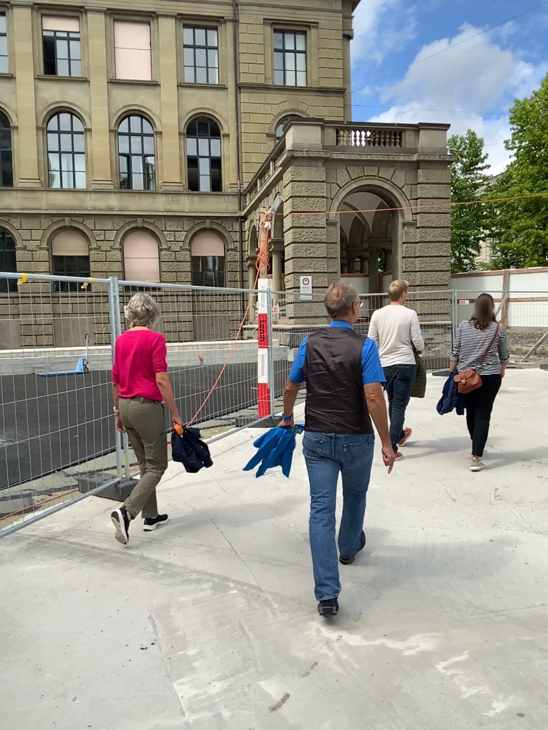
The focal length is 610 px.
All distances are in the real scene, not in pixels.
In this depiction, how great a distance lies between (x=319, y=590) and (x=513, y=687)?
38.2 inches

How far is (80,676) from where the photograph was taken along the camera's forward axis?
106 inches

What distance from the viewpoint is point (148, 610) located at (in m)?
3.26

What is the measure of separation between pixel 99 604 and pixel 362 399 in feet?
6.03

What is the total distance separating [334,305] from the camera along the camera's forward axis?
10.7 ft

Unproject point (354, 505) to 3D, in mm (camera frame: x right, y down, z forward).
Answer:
(472, 851, 3637)

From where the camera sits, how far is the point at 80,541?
173 inches

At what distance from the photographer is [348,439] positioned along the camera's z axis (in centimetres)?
320

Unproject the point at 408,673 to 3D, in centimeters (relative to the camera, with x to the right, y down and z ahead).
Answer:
(57, 132, 259)

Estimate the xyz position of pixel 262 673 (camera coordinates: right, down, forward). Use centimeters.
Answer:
(-5, 135, 264)

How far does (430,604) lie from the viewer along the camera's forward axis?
316cm

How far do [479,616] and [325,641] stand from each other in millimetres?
801

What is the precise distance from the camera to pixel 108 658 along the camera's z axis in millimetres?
2820

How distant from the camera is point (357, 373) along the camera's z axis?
3.19m

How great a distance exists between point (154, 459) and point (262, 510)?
3.26 ft

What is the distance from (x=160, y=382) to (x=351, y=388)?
1.72 meters

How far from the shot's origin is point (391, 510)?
468cm
